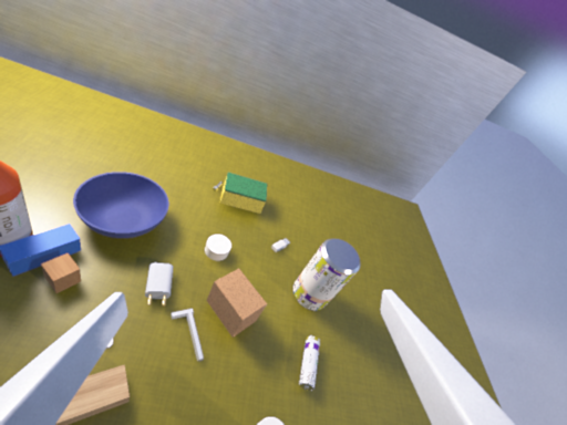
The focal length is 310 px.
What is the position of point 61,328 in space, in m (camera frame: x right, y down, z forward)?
(-0.272, 0.142, 0.383)

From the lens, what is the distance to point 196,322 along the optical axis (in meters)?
0.448

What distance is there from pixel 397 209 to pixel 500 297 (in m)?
1.457

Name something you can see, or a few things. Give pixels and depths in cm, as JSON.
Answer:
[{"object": "charger", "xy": [158, 282], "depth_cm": 44.6}, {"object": "battery", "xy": [309, 363], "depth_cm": 44.6}, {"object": "hex key", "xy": [193, 331], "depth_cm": 43.0}, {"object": "block", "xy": [98, 395], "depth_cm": 33.6}, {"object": "can", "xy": [326, 273], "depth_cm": 46.7}, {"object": "cap", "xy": [217, 247], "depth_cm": 52.7}]

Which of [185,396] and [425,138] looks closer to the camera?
[185,396]

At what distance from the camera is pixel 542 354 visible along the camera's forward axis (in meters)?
1.624

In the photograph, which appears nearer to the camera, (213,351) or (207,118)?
(213,351)

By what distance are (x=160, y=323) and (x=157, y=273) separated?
0.070 metres

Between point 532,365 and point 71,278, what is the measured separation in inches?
78.67

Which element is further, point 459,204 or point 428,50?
point 459,204

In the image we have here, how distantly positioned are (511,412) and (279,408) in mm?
1434

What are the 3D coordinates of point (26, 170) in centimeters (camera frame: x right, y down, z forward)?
(-42.6, -6.9, 51.7)

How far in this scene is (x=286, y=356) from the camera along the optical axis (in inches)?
18.17

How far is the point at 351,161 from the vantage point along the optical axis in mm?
893

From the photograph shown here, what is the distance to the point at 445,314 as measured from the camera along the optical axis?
25.44 inches

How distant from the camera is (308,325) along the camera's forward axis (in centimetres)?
51.1

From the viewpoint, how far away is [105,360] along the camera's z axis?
0.377 m

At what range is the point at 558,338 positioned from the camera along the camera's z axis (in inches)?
69.75
